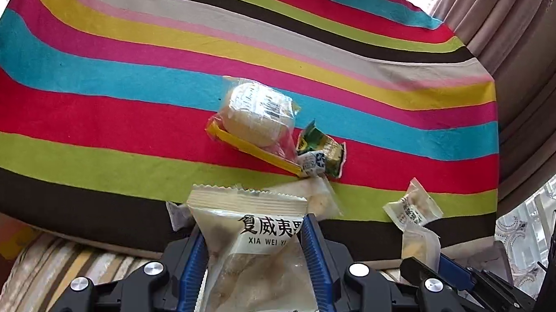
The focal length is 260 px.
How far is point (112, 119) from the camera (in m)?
0.23
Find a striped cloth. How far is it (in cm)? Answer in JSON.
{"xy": [119, 34], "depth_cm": 29.2}
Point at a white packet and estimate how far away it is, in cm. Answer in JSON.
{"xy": [316, 189], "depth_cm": 23.4}
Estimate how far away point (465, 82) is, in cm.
39.1
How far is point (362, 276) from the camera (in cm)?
7.1
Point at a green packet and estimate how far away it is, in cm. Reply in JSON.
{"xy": [311, 139], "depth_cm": 27.5}
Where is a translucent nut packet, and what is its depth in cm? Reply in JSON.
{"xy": [258, 288], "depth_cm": 9.9}
